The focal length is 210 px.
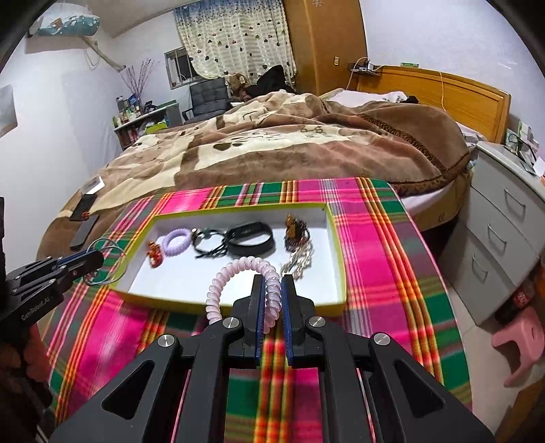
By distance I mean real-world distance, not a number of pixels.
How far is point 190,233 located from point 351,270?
233 mm

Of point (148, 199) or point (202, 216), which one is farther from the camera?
point (148, 199)

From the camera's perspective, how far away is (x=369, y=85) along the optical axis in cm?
136.1

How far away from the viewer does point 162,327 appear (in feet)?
0.641

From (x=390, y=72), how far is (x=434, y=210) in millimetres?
1290

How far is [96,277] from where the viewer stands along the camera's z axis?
0.860 ft

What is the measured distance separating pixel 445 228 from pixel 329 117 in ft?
2.513

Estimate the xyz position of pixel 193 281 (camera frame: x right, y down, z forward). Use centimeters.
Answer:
(-9.6, 6.6, 24.1)

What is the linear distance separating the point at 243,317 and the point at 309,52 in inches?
84.55

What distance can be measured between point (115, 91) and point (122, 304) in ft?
9.284

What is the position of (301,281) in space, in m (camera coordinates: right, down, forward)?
(0.033, 0.059, 0.224)

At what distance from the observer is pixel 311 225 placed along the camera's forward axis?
11.45 inches

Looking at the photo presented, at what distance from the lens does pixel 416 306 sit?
173 millimetres

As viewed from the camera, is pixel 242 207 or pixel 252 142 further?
pixel 252 142

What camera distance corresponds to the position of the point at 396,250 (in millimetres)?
235

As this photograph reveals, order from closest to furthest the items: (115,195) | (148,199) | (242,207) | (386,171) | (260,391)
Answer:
(260,391) → (242,207) → (148,199) → (386,171) → (115,195)

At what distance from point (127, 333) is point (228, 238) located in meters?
0.186

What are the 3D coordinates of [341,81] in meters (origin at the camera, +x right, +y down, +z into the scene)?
(0.648, -1.340, 1.493)

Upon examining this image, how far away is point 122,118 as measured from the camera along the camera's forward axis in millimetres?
1768

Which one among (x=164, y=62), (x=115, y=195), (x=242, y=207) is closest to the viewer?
(x=242, y=207)

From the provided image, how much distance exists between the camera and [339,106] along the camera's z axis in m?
1.094

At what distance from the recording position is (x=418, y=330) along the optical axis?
0.502ft

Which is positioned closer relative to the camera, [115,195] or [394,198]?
[394,198]
